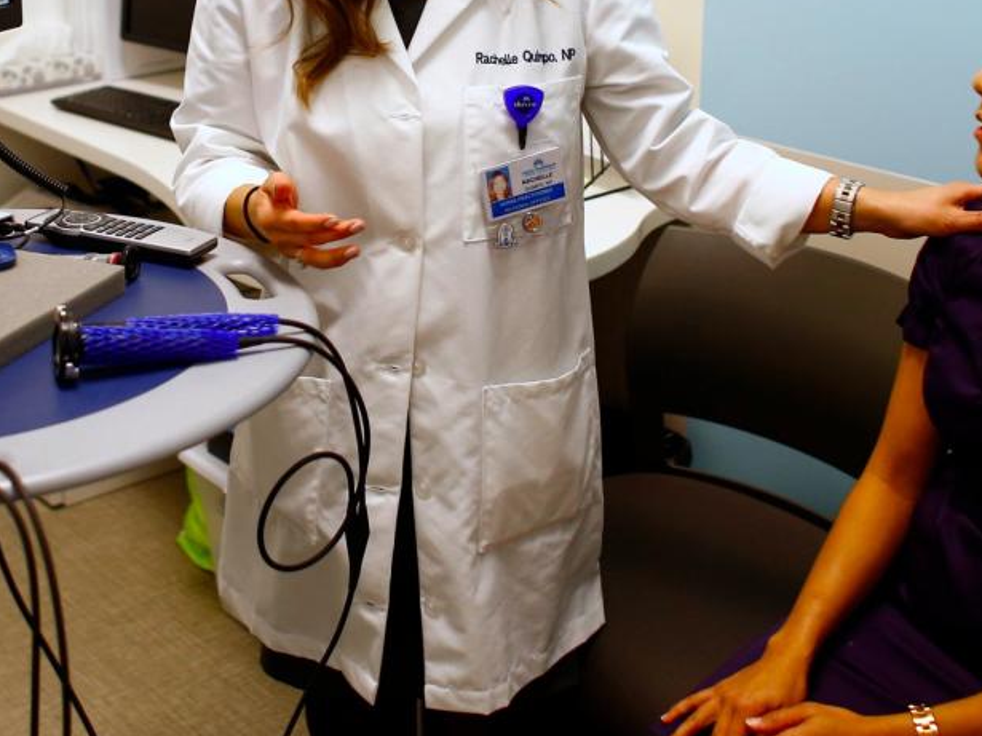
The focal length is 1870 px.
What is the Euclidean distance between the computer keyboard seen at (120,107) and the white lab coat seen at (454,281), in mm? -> Approx. 1340 millimeters.
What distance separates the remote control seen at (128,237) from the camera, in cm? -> Approx. 163.6 centimeters.
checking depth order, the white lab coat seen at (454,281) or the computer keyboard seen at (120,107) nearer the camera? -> The white lab coat.
